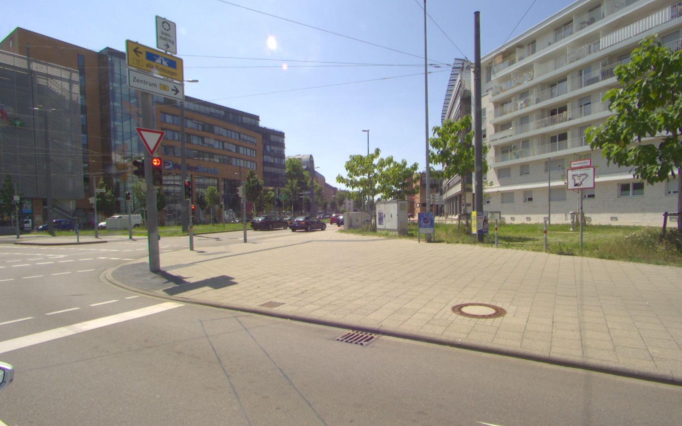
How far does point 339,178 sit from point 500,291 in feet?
68.8

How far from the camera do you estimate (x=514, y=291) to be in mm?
6547

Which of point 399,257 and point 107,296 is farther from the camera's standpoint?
point 399,257

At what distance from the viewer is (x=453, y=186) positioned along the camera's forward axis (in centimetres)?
6712

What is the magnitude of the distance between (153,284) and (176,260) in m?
4.75

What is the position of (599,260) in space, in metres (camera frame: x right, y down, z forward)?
(6.64, 1.18, 9.46)

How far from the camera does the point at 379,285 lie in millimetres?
7365

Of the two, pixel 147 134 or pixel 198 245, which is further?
pixel 198 245

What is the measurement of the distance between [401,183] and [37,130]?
173 ft

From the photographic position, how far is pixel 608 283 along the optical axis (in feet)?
22.7

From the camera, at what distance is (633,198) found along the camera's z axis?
33126 millimetres

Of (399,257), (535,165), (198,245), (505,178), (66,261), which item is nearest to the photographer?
(399,257)

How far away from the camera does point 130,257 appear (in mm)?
14715

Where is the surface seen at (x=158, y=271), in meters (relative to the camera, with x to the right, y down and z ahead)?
(-5.15, 1.60, 10.36)

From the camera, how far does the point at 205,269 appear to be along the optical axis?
1045 centimetres

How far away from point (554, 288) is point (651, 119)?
20.1ft

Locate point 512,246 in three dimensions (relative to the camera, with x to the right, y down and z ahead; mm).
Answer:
(6071, 1166, 13046)

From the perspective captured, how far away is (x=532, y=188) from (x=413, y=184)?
17.3 metres

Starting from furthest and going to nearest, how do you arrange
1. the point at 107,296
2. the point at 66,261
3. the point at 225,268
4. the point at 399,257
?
the point at 66,261 > the point at 399,257 > the point at 225,268 > the point at 107,296

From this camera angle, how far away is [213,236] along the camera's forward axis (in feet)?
89.4

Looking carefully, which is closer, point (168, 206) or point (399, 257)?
point (399, 257)

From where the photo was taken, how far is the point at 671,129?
9.29 m

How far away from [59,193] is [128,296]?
60041 mm
